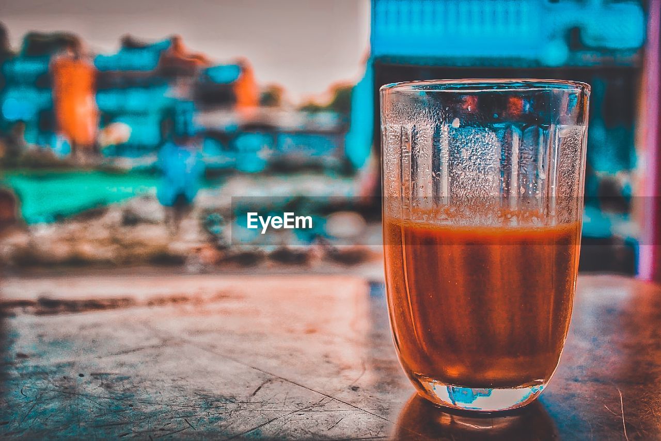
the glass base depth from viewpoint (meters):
0.26
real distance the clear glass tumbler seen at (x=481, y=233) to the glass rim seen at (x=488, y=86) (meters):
0.04
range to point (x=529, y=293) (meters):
0.26
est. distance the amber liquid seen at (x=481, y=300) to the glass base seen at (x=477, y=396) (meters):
0.03
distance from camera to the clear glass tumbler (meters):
0.26
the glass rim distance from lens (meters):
0.26
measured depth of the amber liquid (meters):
0.26
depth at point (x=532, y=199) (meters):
0.26
